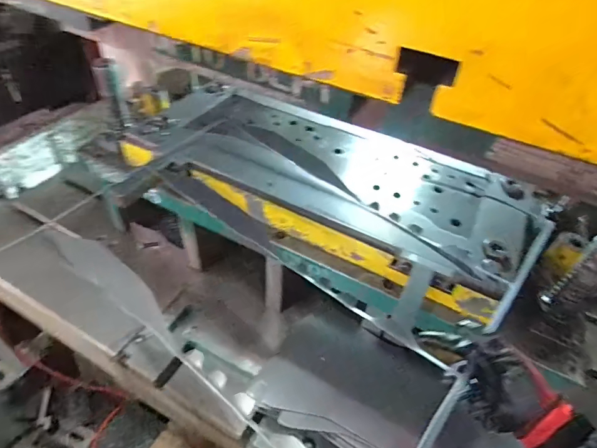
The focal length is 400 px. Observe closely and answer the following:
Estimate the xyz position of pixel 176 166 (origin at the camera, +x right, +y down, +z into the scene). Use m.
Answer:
(-0.225, -0.107, 0.732)

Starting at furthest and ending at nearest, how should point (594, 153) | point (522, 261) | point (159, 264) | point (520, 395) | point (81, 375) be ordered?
point (81, 375), point (159, 264), point (522, 261), point (520, 395), point (594, 153)

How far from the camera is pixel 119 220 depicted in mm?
961

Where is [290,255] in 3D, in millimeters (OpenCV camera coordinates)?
(-14, 56, 707)

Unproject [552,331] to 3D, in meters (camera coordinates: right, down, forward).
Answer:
(0.377, 0.160, 0.587)

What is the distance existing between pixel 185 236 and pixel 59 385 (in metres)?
1.196

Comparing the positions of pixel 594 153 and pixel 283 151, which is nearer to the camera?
pixel 594 153

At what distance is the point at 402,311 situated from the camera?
2.005 ft

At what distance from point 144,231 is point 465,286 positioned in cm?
67.7

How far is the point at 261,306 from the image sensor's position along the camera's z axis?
85.7cm

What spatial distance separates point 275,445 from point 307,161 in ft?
1.666

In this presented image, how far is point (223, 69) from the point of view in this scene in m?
0.394

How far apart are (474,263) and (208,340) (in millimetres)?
514

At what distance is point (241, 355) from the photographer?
76.8 centimetres

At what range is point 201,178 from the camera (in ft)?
2.415

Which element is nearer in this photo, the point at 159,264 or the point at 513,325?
the point at 513,325

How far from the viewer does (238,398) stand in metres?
0.744

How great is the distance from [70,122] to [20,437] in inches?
49.33

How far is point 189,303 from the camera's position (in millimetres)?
887

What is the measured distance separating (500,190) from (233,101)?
1.853 feet

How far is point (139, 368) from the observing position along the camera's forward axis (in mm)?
768

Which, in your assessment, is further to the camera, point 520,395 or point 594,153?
point 520,395

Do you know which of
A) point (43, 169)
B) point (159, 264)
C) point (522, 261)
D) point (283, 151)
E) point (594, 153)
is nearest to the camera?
point (594, 153)
